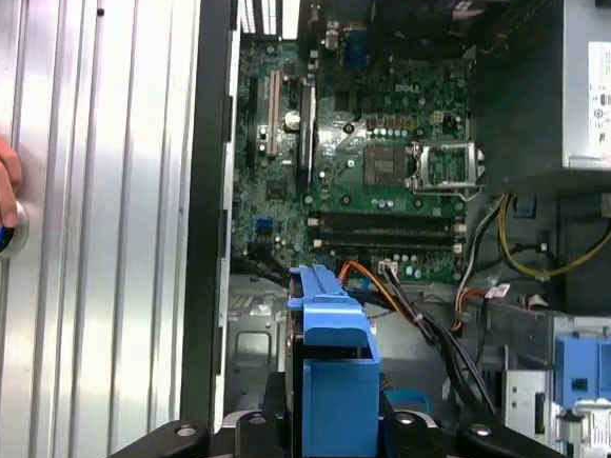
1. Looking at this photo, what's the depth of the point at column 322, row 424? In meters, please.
About 0.111 meters.
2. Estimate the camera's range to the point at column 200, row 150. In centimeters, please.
About 26.7 centimeters.
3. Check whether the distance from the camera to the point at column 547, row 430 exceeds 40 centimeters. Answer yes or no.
No.
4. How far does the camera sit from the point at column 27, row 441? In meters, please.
About 0.417 meters.
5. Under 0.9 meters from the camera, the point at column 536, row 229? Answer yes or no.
Yes.
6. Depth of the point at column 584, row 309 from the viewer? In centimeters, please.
About 40.3 centimeters.
